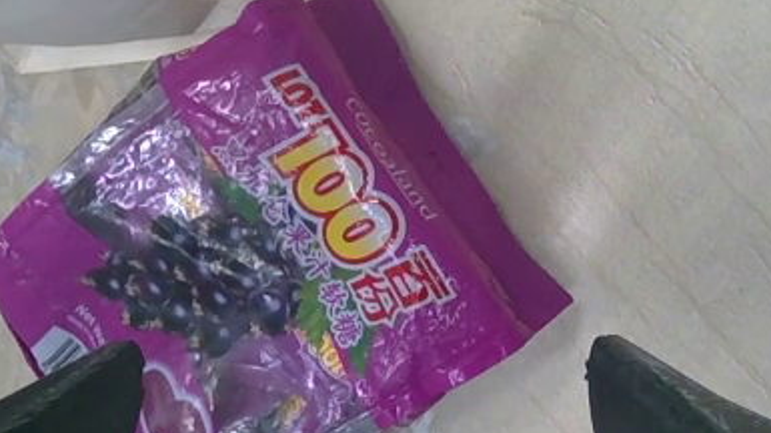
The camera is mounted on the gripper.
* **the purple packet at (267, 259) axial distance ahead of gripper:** 7.2 cm
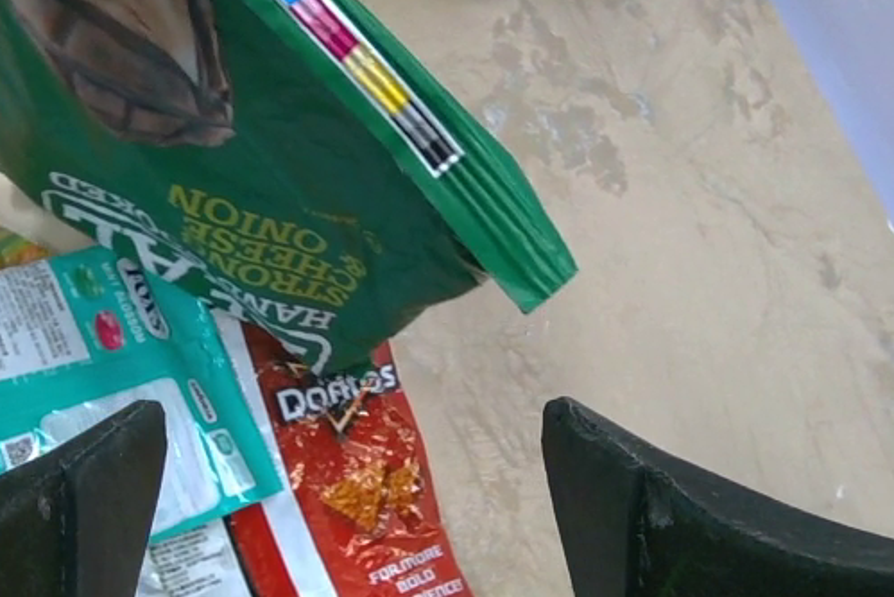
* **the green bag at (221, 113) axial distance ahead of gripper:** 8.1 cm
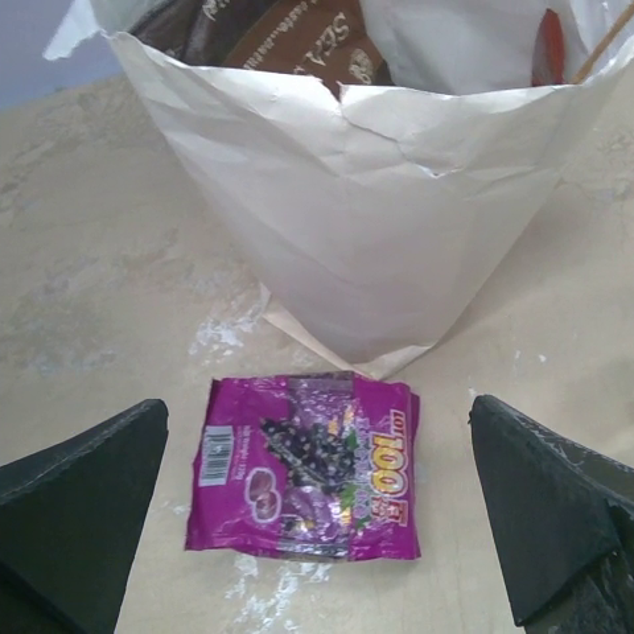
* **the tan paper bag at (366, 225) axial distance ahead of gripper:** 13.5 cm
